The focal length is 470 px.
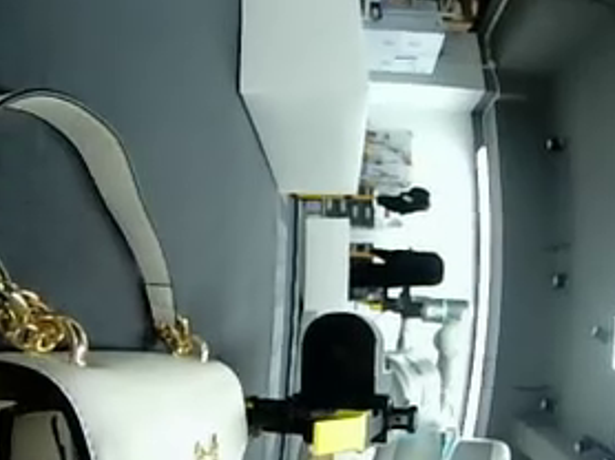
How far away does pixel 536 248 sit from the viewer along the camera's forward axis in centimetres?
482.1

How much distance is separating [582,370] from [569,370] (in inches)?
8.42

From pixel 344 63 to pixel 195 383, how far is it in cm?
42.9

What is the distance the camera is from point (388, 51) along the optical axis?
4418 millimetres

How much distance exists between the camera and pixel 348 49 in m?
0.528

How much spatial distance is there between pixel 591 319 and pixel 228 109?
4.428 metres

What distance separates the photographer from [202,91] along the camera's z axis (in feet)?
1.242

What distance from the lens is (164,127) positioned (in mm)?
291

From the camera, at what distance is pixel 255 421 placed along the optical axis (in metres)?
0.366

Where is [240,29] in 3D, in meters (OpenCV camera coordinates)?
(-0.070, -0.250, 0.540)

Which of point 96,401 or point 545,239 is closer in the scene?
point 96,401

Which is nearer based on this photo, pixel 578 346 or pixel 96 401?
pixel 96 401

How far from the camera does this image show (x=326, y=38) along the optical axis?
20.97 inches

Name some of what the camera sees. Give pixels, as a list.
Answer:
- gold chain [32,321]

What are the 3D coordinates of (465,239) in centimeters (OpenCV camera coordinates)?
(194.1, 5.9, 551.7)

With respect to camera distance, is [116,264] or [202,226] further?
[202,226]

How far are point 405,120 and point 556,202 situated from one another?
208.1 cm

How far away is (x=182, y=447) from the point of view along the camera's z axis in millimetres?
160
